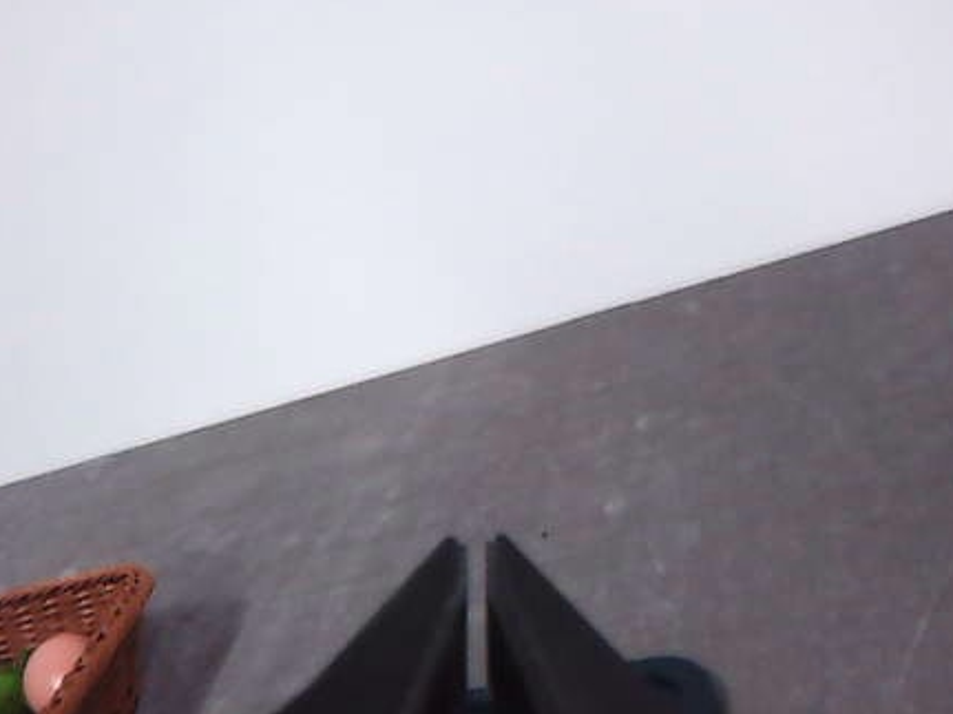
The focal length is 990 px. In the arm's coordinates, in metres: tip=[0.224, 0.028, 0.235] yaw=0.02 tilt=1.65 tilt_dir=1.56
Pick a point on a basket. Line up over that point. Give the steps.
Basket: pixel (80, 706)
Where the gripper would land: below the image
Offset right in the image ≈ -0.252 m
Offset up in the image ≈ 0.277 m
Image right, in the arm's axes = (cos(yaw), sin(yaw)) = (cos(0.02), sin(0.02)) = (1.000, 0.020)
Image up, in the arm's axes = (-sin(yaw), cos(yaw)) = (-0.020, 1.000)
Move = offset right · image right + offset up · image up = -0.252 · (1.000, 0.020) + 0.277 · (-0.020, 1.000) = (-0.258, 0.272) m
Goal = tip + move = (0.224, 0.028) + (-0.258, 0.272) = (-0.034, 0.300) m
Distance to move = √((-0.258)² + 0.272²) = 0.375 m
Already lined up (within 0.02 m)? 0.375 ≥ 0.02, so no
